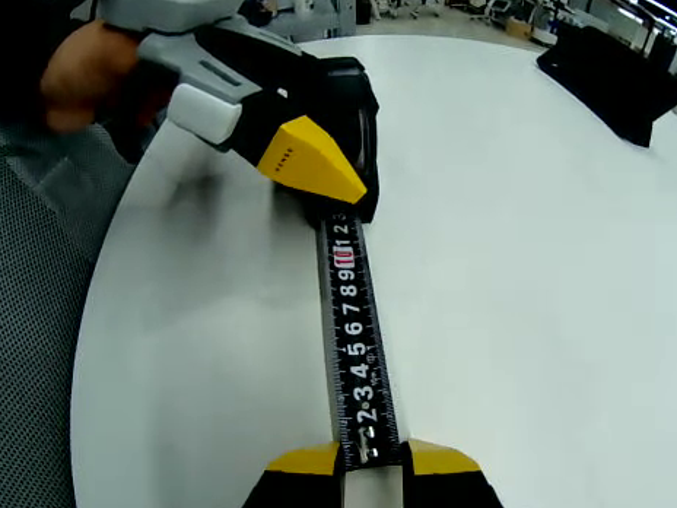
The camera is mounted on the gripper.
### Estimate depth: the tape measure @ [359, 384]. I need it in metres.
0.12 metres

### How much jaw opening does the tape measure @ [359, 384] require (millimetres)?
24 millimetres

